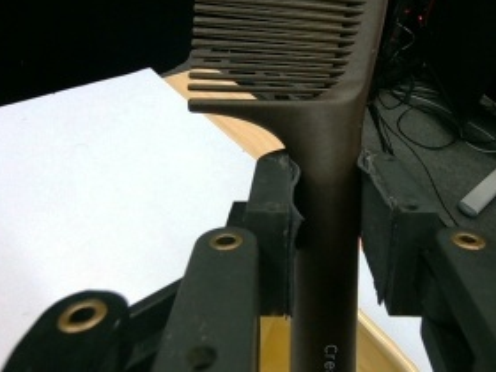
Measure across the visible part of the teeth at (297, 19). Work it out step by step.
Physical size ≈ 4.2 cm
Edge pixels: (196, 14), (358, 23)
Apparent size = √((358 - 196)² + (23 - 14)²) = 162 px
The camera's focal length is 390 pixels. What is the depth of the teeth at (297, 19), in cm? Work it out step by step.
Depth = focal length · physical size / apparent size = 390 · 4.2 / 162 = 10.1 cm
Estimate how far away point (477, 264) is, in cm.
6.3
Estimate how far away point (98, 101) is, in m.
0.439
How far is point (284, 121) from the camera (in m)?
0.096
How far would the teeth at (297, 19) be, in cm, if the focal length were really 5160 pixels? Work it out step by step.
Depth = focal length · physical size / apparent size = 5160 · 4.2 / 162 = 133.8 cm
